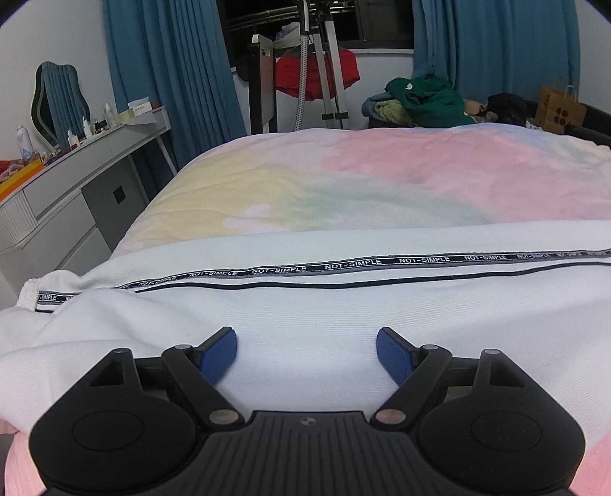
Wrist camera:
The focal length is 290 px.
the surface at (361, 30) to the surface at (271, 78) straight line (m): 0.88
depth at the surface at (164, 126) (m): 1.52
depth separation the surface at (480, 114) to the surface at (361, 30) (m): 0.18
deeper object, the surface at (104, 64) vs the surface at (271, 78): surface at (104, 64)
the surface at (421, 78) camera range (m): 1.17
